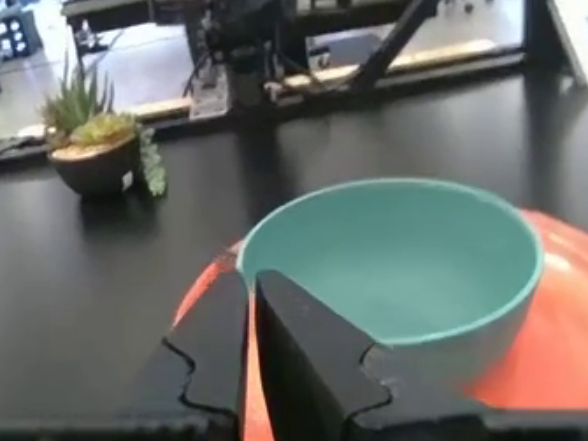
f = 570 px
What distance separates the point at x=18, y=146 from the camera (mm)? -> about 743 mm
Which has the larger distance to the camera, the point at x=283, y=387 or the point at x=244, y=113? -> the point at x=244, y=113
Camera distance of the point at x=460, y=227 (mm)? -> about 335 mm
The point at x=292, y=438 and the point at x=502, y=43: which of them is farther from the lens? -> the point at x=502, y=43
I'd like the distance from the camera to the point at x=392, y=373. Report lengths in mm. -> about 69 mm
